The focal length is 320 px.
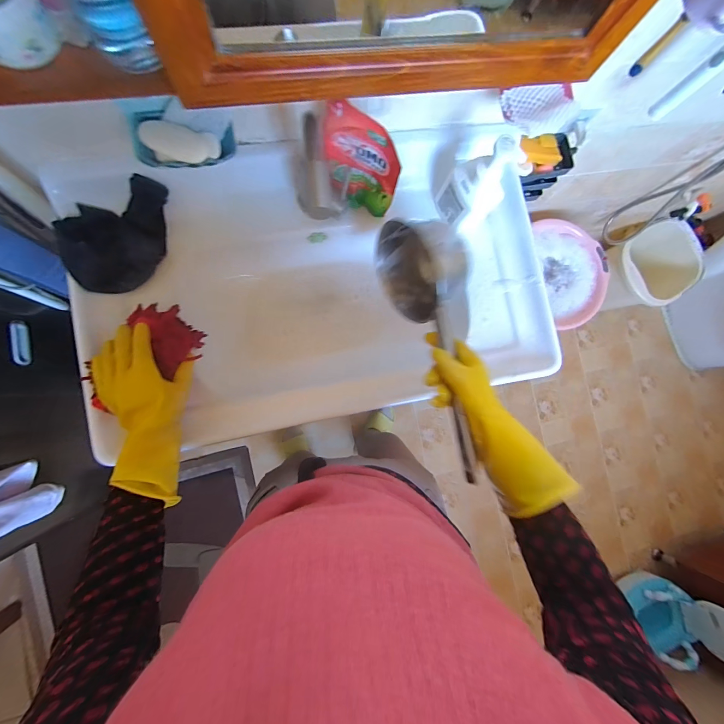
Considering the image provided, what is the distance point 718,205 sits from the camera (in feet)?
3.508

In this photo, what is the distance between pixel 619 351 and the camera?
56.19 inches

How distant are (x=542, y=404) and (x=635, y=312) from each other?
547 millimetres

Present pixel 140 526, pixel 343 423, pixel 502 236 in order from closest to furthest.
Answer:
pixel 140 526, pixel 502 236, pixel 343 423

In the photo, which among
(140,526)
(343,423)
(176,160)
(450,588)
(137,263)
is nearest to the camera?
(450,588)

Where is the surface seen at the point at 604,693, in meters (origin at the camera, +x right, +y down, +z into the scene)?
(0.152, 0.208, 0.202)

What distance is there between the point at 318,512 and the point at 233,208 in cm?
52.3

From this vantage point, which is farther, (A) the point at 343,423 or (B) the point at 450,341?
(A) the point at 343,423

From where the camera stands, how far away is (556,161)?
2.069 feet

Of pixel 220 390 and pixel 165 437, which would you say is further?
pixel 220 390

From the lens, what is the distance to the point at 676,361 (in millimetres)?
1462

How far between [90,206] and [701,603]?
2.118m

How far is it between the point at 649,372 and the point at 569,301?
0.880 meters

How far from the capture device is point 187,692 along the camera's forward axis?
185mm

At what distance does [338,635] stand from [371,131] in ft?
1.683

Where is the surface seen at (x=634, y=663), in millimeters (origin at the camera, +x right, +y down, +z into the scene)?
(210, 232, 249)

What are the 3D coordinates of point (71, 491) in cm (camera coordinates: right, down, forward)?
(-90.4, 40.2, 100.4)

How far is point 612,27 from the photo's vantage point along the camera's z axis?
0.321 metres

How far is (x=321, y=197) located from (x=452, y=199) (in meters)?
0.300

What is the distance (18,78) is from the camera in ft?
0.956

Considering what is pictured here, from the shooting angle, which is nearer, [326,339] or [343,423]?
[326,339]

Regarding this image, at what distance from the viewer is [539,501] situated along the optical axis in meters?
0.375

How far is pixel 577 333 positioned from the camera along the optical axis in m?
1.482
